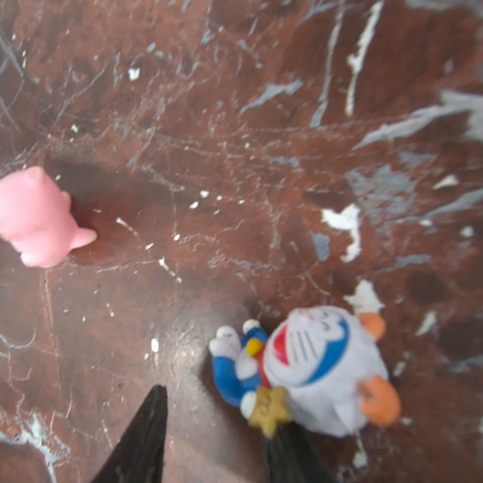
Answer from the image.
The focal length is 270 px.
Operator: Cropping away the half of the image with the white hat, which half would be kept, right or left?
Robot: left
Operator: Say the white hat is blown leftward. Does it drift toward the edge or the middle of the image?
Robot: the middle
